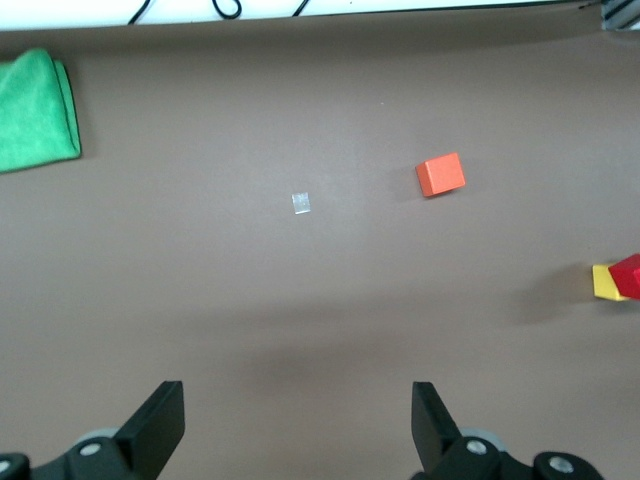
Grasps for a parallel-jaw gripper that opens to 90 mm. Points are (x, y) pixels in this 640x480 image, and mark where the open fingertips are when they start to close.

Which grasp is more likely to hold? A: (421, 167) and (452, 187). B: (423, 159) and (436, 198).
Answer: B

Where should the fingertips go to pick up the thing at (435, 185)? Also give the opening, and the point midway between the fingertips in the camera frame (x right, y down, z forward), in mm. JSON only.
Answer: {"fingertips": [[414, 162], [459, 192]], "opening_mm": 82, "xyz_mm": [172, -101, 585]}

